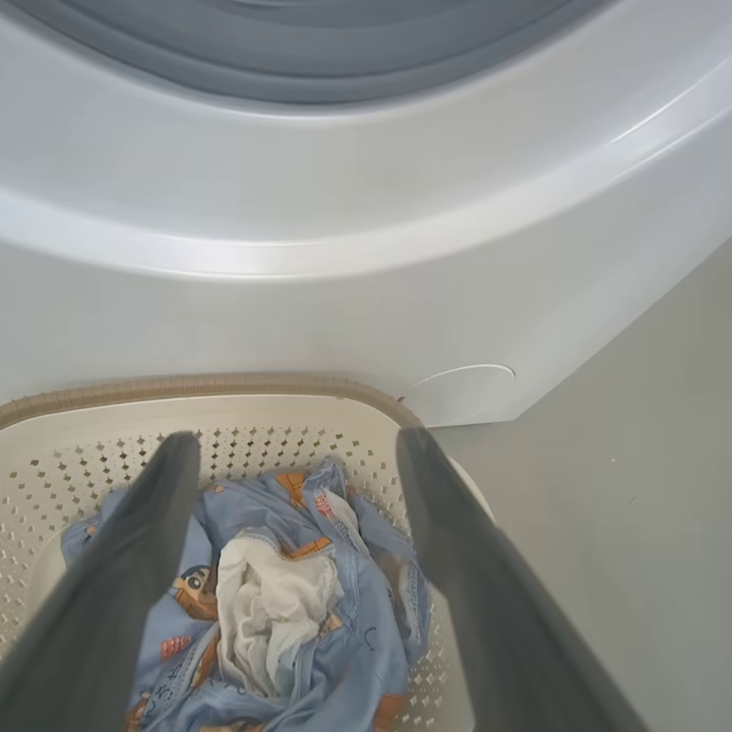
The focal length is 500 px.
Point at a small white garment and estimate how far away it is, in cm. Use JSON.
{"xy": [277, 591], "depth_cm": 28.5}
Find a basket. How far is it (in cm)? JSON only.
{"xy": [23, 471], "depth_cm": 28.3}
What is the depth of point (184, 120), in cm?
19.0
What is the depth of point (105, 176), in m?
0.201
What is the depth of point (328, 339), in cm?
30.1
